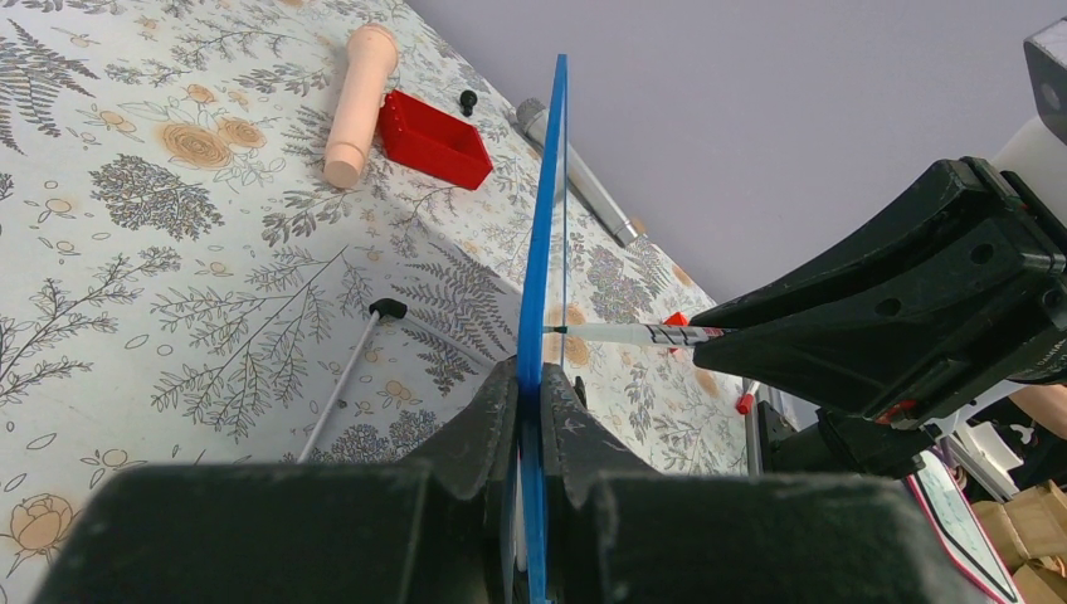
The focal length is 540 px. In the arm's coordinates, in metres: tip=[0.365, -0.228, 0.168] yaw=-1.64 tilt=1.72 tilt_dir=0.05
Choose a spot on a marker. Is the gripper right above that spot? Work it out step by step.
Marker: pixel (642, 334)
Going straight down, the gripper lands at: (307, 581)
Gap right in the picture ≈ 0.072 m
Gap up in the picture ≈ 0.077 m
Picture right, in the arm's axes = (cos(yaw), sin(yaw)) = (cos(-1.64), sin(-1.64)) = (-0.069, -0.998)
Picture up, in the arm's axes = (-sin(yaw), cos(yaw)) = (0.998, -0.069)
Move = gap right × picture right + gap up × picture up = 0.072 × (-0.069, -0.998) + 0.077 × (0.998, -0.069) = (0.072, -0.077) m
Target = tip + move = (0.365, -0.228) + (0.072, -0.077) = (0.437, -0.305) m
Length of the move = √(0.072² + (-0.077)²) = 0.105 m
Lined up (within 0.02 m)? 0.105 ≥ 0.02, so no
